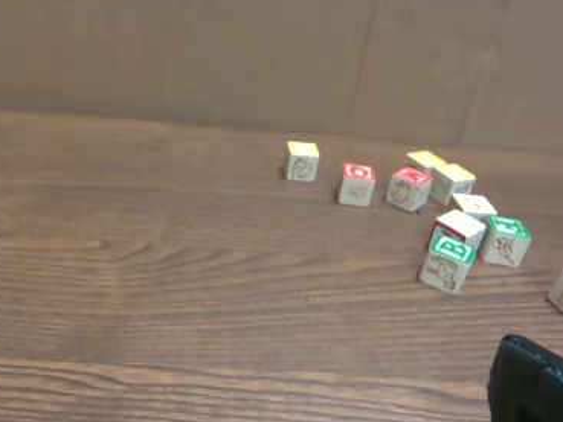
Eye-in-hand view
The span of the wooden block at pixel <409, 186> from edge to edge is 3.5 cm.
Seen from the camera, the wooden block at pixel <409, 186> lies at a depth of 46.6 cm.
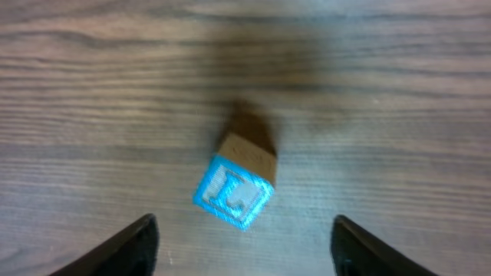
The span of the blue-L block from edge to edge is 2.9 cm.
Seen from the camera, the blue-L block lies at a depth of 11.0 cm.
